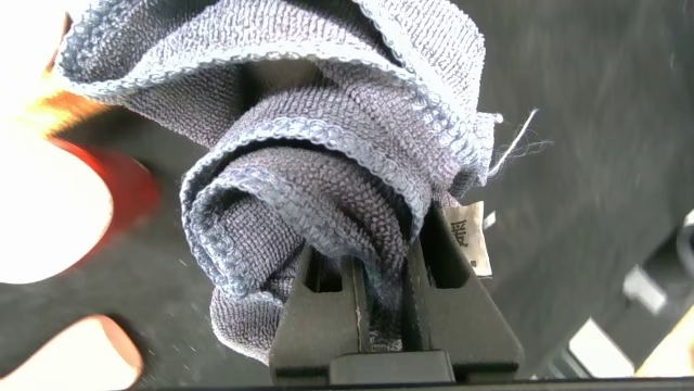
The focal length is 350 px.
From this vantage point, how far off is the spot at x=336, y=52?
0.077 m
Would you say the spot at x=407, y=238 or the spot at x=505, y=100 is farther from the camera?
the spot at x=505, y=100
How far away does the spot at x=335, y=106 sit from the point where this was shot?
0.086 m
